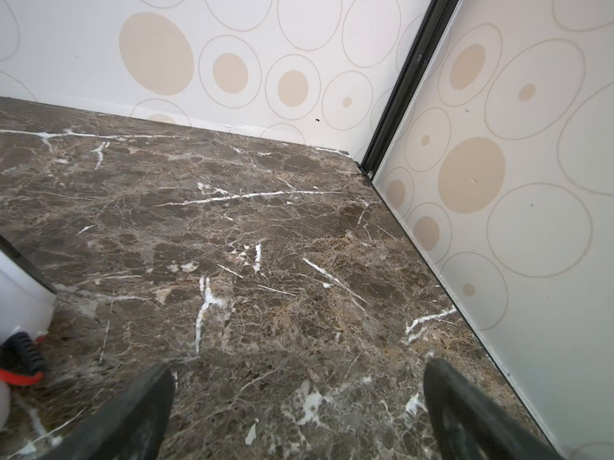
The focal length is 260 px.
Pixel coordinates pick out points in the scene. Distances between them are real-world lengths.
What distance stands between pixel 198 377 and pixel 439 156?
0.450 meters

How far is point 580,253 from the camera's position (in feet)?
0.898

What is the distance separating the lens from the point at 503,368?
332 mm

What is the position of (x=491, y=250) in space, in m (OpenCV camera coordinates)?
(0.247, 0.025, 0.356)

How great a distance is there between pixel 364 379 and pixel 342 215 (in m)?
0.220

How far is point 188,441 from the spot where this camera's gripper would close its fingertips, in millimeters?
126

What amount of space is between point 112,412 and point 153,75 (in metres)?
0.485

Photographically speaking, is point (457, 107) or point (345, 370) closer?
point (345, 370)

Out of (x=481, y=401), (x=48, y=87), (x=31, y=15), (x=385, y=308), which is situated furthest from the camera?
(x=48, y=87)

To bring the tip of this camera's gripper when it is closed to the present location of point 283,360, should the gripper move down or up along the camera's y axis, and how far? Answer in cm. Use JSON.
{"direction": "down", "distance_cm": 5.3}

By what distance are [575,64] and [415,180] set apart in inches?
9.34

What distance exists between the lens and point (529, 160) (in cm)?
31.9

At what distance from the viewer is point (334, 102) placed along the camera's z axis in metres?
0.506

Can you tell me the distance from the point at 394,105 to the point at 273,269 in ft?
1.339

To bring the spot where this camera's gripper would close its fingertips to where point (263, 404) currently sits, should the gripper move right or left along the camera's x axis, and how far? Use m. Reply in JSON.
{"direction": "left", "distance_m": 0.028}

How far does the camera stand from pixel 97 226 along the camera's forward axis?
0.258 m

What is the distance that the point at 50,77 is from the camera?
1.239 feet

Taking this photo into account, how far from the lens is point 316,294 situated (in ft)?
0.898

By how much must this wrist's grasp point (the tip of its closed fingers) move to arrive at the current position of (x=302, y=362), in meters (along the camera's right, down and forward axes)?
(0.000, 0.056, 0.125)

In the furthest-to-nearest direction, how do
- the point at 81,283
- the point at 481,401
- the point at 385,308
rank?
the point at 385,308 > the point at 81,283 > the point at 481,401

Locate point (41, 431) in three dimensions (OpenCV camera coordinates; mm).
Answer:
(-156, 111, 148)

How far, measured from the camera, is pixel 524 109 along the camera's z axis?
32.7 centimetres

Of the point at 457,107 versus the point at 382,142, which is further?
the point at 382,142

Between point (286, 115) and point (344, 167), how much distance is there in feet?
0.480

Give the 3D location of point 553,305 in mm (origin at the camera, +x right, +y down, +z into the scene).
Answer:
(269, 77, 291)

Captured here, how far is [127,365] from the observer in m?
0.183

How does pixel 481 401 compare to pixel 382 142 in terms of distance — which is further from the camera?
pixel 382 142
